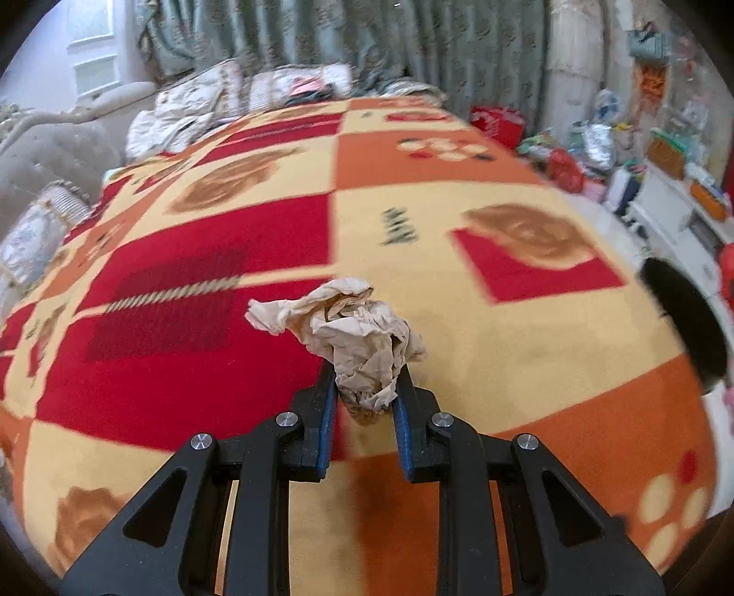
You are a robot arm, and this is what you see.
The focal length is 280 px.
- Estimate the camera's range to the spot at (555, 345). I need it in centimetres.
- 14.9cm.
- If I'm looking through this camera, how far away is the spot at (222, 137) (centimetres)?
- 61.2cm.
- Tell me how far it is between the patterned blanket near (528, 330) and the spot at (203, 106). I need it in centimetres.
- 189.5cm.
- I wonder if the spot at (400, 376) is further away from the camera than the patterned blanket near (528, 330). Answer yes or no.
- No.
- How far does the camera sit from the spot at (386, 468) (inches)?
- 4.5in.
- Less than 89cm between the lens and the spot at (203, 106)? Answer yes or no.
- No.
